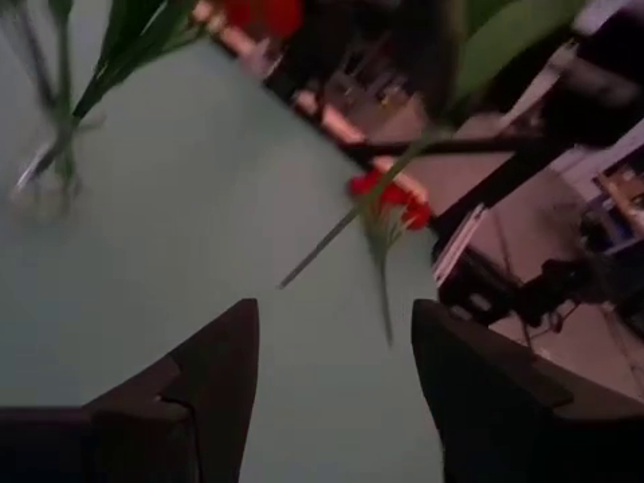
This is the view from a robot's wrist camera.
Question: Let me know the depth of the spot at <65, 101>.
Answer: 27.0 centimeters

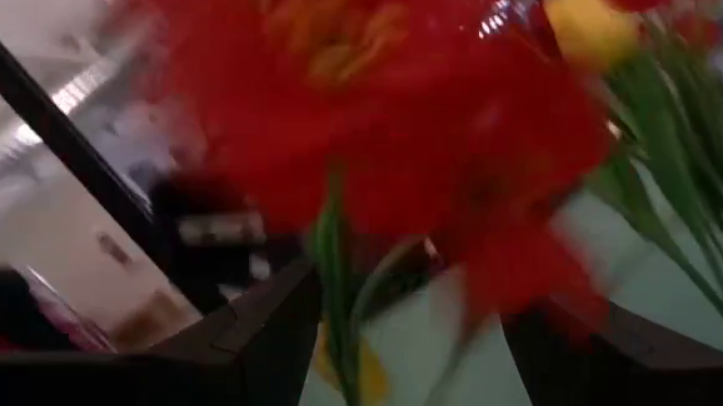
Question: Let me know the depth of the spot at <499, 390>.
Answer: 40.3 centimeters

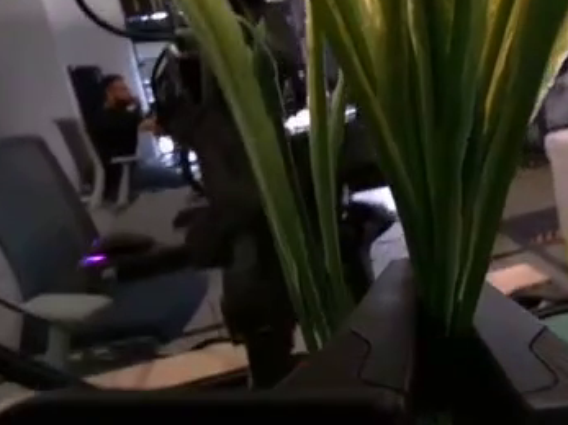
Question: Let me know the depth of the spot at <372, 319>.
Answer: 7.7 centimeters

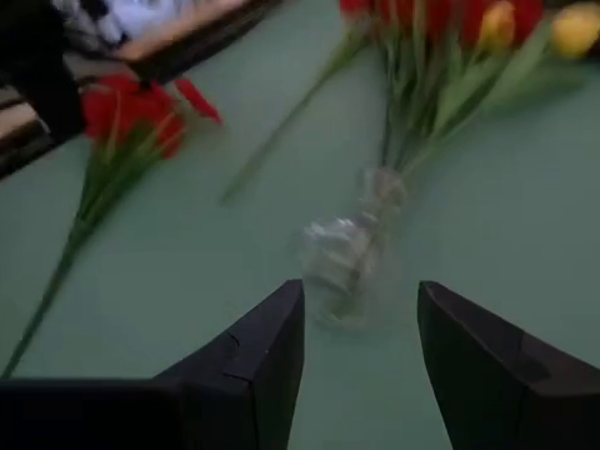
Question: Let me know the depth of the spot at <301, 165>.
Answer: 34.5 centimeters

